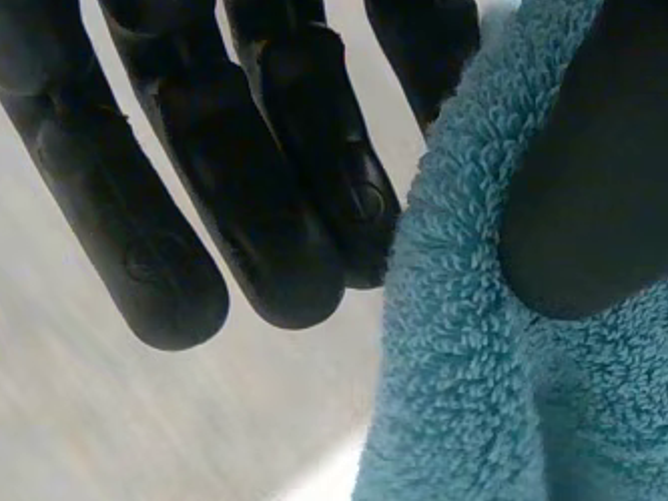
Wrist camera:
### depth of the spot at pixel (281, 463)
approximately 0.690 m

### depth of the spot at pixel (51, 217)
approximately 0.658 m

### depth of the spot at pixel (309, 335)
approximately 0.701 m

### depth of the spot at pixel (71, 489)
approximately 0.652 m

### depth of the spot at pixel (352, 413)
approximately 0.707 m

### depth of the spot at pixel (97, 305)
approximately 0.663 m

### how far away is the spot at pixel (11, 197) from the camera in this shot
approximately 0.652 m

